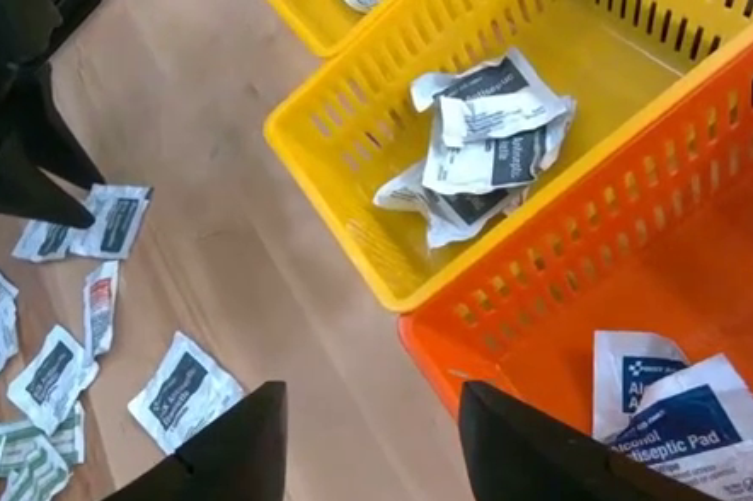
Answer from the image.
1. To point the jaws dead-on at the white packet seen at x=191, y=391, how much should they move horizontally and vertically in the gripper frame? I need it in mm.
81 millimeters left, 81 millimeters down
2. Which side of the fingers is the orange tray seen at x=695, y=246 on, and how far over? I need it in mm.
114 millimeters right
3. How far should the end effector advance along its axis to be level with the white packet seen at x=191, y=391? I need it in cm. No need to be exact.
15 centimeters
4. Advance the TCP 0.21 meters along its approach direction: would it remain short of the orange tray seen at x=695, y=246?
no
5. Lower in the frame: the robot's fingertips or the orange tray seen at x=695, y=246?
the robot's fingertips
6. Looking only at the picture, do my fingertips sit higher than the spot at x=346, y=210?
no
